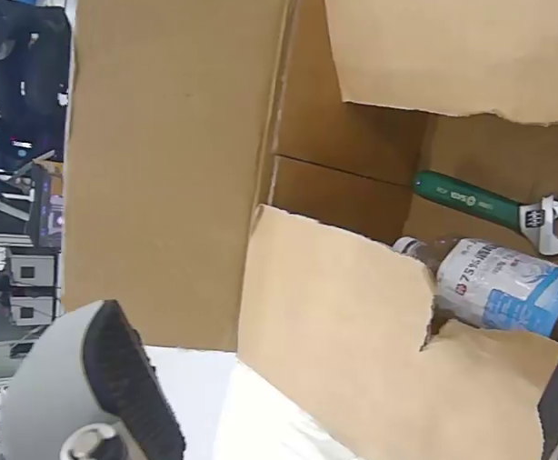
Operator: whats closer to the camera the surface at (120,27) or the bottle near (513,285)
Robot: The bottle near (513,285)
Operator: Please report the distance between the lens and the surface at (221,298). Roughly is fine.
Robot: 33 cm
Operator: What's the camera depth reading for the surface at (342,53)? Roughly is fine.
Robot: 32 cm
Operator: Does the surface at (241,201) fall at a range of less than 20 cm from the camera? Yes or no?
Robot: No
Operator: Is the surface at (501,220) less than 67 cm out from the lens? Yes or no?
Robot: Yes
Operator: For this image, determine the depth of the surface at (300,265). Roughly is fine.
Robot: 27 cm
